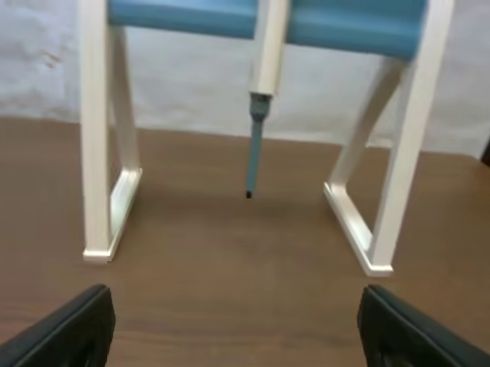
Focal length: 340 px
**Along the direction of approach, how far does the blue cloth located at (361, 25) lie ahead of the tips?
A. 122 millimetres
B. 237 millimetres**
B. 237 millimetres

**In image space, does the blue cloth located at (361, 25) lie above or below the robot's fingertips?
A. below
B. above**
B. above

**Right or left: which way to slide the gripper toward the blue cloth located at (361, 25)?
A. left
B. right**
B. right

